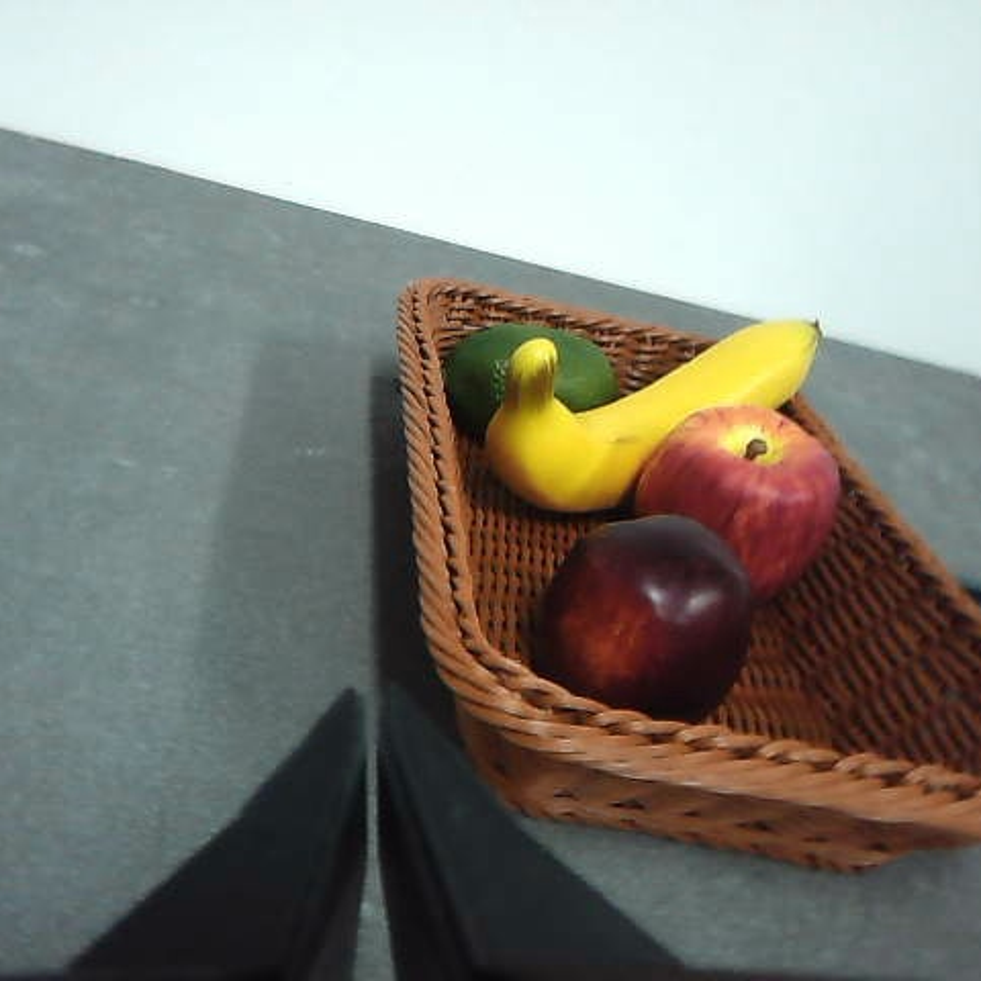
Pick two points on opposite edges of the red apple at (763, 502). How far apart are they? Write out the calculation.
Actual span ≈ 6.5 cm
Edges: (671, 436), (822, 545)
Span in the image = √((822 − 671)² + (545 − 436)²) = 186 px
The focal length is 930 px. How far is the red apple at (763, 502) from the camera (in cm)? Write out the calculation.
Depth = focal length × actual span / span in the image = 930 × 6.5 / 186 = 32.5 cm
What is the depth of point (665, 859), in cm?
26.9
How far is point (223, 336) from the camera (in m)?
0.477
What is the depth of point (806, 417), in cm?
41.6
